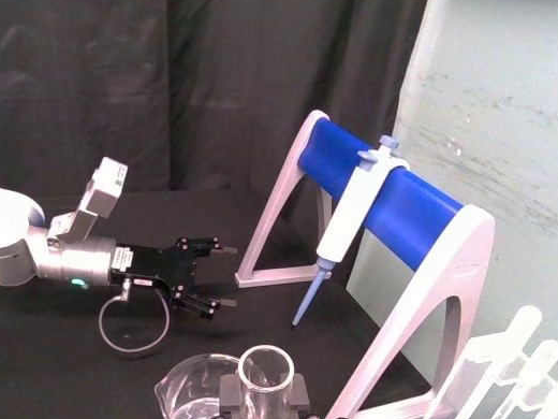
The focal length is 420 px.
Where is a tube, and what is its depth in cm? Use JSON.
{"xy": [265, 369], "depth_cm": 14.9}
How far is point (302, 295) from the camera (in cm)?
67.3
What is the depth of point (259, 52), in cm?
82.3
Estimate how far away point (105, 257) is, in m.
0.477
